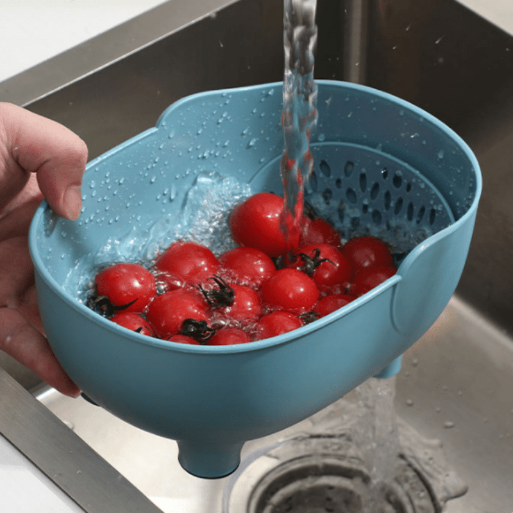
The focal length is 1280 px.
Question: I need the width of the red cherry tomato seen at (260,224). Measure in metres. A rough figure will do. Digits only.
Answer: 0.03

